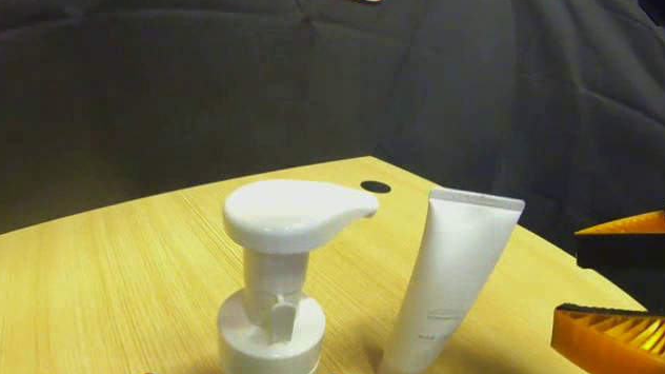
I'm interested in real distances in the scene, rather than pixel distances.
How far is point (197, 180) from point (162, 264)?
=> The distance separating point (197, 180) and point (162, 264) is roughly 23.7 cm.
From the camera, how far is point (59, 280)?
=> The z-distance from the camera to point (59, 280) is 26.5 cm.
Compute the depth of point (507, 216) in camera coordinates.
=> The distance between the lens and point (507, 216) is 16.5 cm.
How far off is point (202, 268) from whoever took this picture?
=> Point (202, 268) is at a depth of 33.6 cm.
Along the viewing direction, how far away is point (236, 20)?
=> By my estimate, point (236, 20) is 45.3 cm from the camera.
